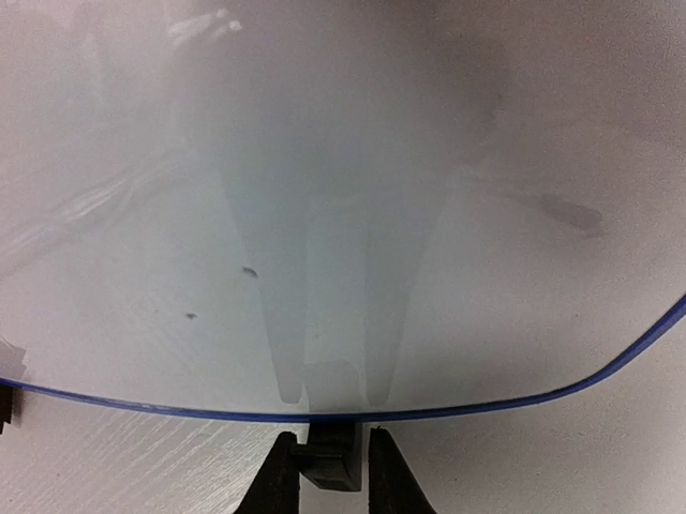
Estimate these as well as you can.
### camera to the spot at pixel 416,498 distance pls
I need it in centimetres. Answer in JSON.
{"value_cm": 6.8}

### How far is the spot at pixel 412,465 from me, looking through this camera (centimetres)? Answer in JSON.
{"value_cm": 7.7}

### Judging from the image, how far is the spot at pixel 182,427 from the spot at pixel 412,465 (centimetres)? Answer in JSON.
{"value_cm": 8.1}

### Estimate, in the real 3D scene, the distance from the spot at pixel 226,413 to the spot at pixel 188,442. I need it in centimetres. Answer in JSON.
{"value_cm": 2.2}

